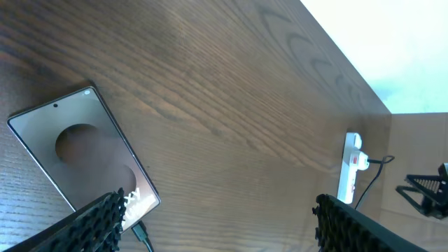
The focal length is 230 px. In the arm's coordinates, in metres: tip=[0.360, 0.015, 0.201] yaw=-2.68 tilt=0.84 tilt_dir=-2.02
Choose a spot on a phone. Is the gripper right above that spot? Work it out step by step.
Phone: at (77, 150)
Where the gripper would land: (101, 159)
Error right in the image: about -0.023 m
Error up in the image: about 0.010 m
Image right, in the arm's axes = (cos(yaw), sin(yaw)) = (cos(-2.68), sin(-2.68)) = (-0.895, -0.445)
Image up, in the arm's axes = (-sin(yaw), cos(yaw)) = (0.445, -0.895)
Move = error right * image right + error up * image up = -0.023 * (-0.895, -0.445) + 0.010 * (0.445, -0.895) = (0.025, 0.001) m
Goal = tip + move = (0.360, 0.015) + (0.025, 0.001) = (0.385, 0.016) m
Distance to move = sqrt(0.025^2 + 0.001^2) = 0.025 m
Lined up (within 0.02 m)? 0.025 >= 0.02, so no
